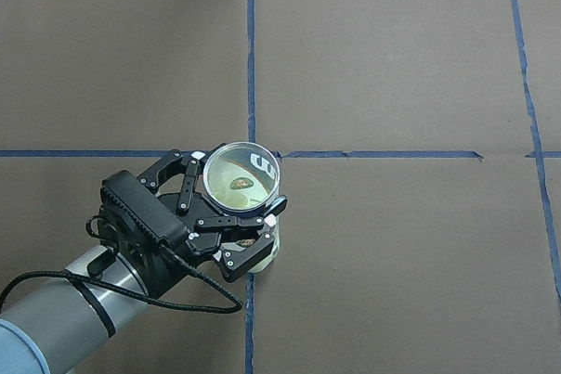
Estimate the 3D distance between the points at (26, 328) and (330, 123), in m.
0.533
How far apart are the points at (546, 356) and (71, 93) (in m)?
0.728
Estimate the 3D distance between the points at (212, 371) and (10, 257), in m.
0.302
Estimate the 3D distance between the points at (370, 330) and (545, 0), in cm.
58.8
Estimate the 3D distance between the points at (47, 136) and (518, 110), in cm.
66.8
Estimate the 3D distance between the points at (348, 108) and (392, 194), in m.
0.144
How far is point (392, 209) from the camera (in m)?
0.868
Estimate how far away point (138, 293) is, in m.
0.582
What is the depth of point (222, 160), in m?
0.681
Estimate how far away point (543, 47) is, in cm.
96.7
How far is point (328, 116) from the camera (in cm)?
92.2
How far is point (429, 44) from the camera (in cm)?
97.0
